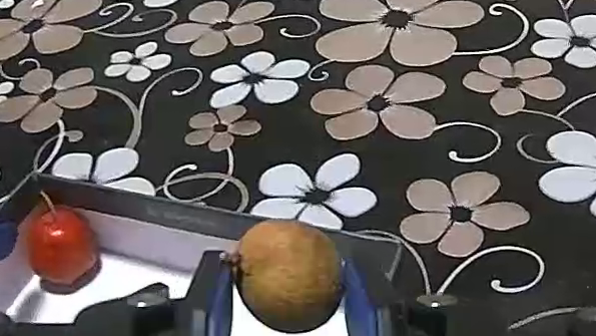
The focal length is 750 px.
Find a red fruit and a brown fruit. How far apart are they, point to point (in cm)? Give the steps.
Red fruit: at (60, 244), depth ≈ 30.9 cm
Brown fruit: at (287, 275), depth ≈ 13.1 cm
Offset across the image ≈ 10.3 cm
Depth offset = 30.9 - 13.1 = 17.8 cm
Straight-line distance = √(offset across the image² + depth offset²) = √(10.3² + 17.8²) = 20.6 cm
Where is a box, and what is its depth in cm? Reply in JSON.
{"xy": [168, 220], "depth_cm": 30.1}
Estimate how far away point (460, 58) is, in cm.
41.7
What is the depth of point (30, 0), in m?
0.582
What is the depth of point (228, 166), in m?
0.376
